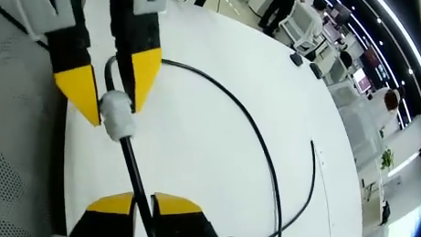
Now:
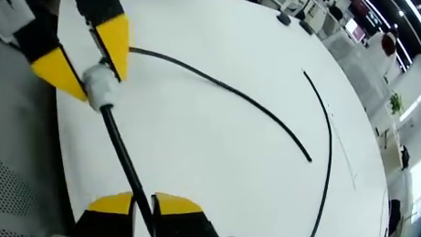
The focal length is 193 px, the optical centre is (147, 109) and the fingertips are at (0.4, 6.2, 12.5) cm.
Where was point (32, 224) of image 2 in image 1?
[19, 215]
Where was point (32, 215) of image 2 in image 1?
[20, 206]
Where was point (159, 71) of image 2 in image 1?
[175, 88]
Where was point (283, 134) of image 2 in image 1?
[268, 175]
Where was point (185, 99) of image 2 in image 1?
[195, 120]
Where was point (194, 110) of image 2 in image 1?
[200, 132]
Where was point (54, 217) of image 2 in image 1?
[44, 212]
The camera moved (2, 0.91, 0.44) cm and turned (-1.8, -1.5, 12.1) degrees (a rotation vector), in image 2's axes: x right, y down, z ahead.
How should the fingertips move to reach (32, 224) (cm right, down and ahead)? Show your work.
Match in image 1: (19, 215)
Lens distortion: too large to triangulate
Depth ≈ 13.5 cm
Right of the camera ≈ -10.9 cm
Down from the camera ≈ 10.9 cm
From the fingertips = (right, down, depth) - fingertips = (-10.9, 10.9, 13.5) - (0.4, 6.2, 12.5) = (-11.3, 4.7, 1.0) cm
Between the fingers? no
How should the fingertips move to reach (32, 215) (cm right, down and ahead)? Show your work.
Match in image 1: (20, 206)
Lens distortion: too large to triangulate
Depth ≈ 14.2 cm
Right of the camera ≈ -11.2 cm
Down from the camera ≈ 10.3 cm
From the fingertips = (right, down, depth) - fingertips = (-11.2, 10.3, 14.2) - (0.4, 6.2, 12.5) = (-11.6, 4.1, 1.7) cm
Between the fingers? no
